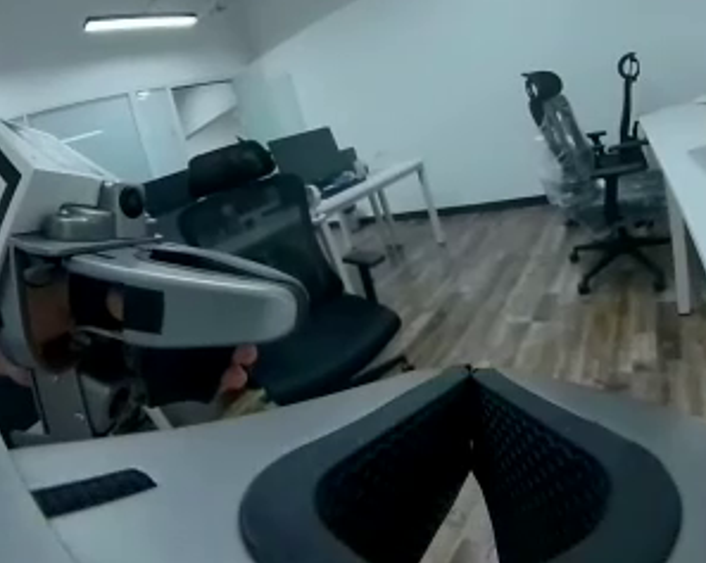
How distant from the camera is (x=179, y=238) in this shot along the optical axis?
75.61 inches

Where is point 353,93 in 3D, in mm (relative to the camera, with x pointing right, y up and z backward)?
(-86, 1960, -3553)

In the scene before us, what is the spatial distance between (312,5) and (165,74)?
1.854 m

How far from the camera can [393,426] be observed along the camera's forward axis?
0.285 ft

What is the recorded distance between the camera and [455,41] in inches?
102.56

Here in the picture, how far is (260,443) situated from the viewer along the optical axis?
0.076 m

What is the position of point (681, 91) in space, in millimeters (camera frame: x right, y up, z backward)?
(2332, 1320, -1635)

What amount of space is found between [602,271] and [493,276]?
0.682 meters

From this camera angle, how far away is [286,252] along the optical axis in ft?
4.929

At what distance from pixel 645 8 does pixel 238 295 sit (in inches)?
123.69

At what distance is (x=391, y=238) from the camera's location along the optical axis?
346.6 cm

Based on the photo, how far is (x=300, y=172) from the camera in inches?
92.99

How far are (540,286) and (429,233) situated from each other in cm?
164.2

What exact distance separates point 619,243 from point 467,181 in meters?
1.898

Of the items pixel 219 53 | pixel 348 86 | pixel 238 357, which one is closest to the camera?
pixel 238 357

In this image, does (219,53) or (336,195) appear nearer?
(336,195)

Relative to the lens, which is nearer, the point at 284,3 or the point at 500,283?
the point at 500,283

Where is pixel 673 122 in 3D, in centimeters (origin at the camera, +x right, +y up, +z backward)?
(144.1, 68.6, -109.5)

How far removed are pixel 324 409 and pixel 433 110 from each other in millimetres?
3461

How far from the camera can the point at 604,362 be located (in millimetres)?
1170

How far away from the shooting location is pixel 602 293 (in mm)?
1515

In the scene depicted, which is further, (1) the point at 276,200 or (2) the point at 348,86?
(2) the point at 348,86

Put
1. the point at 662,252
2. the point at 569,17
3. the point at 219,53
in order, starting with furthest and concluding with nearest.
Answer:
the point at 219,53, the point at 569,17, the point at 662,252
